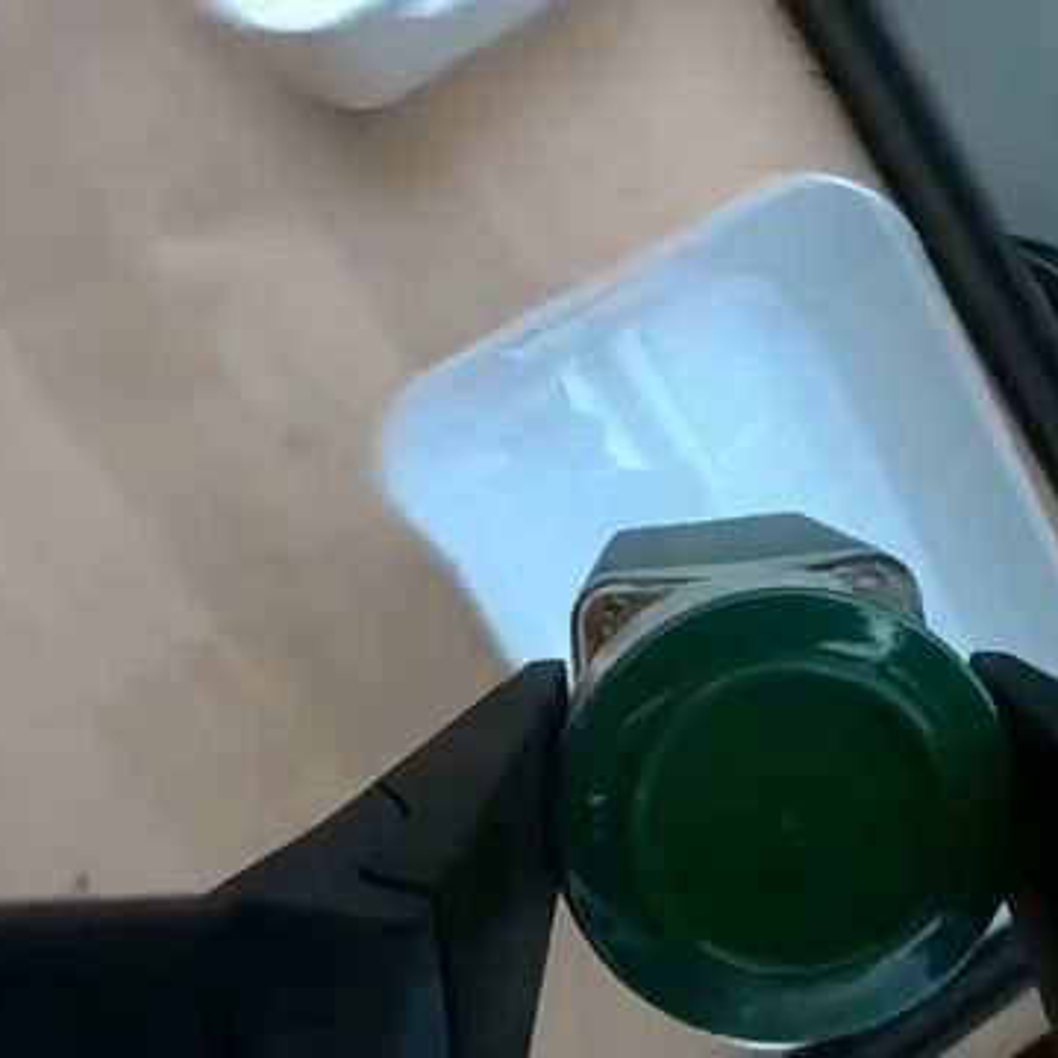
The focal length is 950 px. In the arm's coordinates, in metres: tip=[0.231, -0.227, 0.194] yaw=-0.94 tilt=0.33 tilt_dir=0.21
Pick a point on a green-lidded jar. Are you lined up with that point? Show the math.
Green-lidded jar: at (783, 800)
Spot straight below the gripper: (761, 694)
Error right in the image ~ -0.004 m
Error up in the image ~ -0.003 m
Image right, in the arm's axes = (cos(yaw), sin(yaw)) = (cos(-0.94), sin(-0.94)) = (0.590, -0.808)
Image up, in the arm's axes = (-sin(yaw), cos(yaw)) = (0.808, 0.590)
Move = error right * image right + error up * image up = -0.004 * (0.590, -0.808) + (-0.003) * (0.808, 0.590) = (-0.005, 0.001) m
Goal = tip + move = (0.231, -0.227) + (-0.005, 0.001) = (0.226, -0.226) m
Distance to move = sqrt((-0.005)**2 + 0.001**2) = 0.005 m
Lined up (within 0.02 m)? 0.005 < 0.02, so yes
